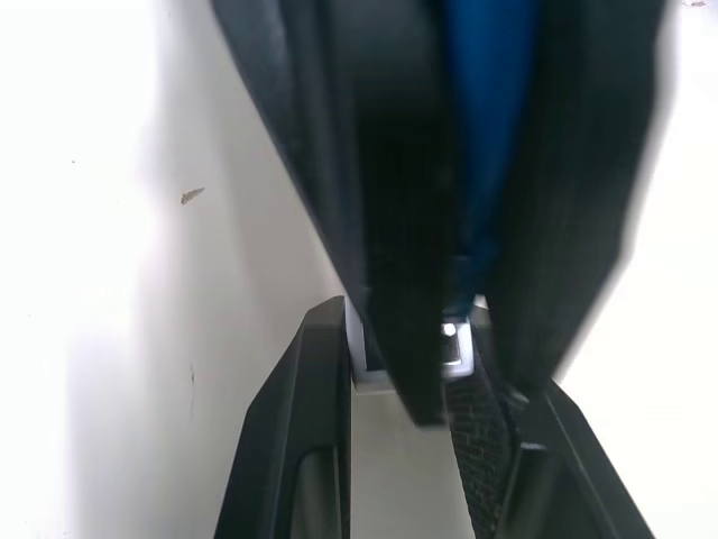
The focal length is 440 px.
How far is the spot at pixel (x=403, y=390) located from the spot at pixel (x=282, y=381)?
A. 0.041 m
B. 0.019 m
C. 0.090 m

B. 0.019 m

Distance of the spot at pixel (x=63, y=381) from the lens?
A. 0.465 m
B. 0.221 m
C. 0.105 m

C. 0.105 m

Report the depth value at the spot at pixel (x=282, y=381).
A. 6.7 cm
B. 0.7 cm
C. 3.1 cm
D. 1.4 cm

A. 6.7 cm

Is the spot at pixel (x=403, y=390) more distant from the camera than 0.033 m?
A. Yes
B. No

A. Yes

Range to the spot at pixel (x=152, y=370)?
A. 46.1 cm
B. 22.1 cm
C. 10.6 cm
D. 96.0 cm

C. 10.6 cm

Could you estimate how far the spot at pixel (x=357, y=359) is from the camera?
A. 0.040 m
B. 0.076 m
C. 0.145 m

B. 0.076 m

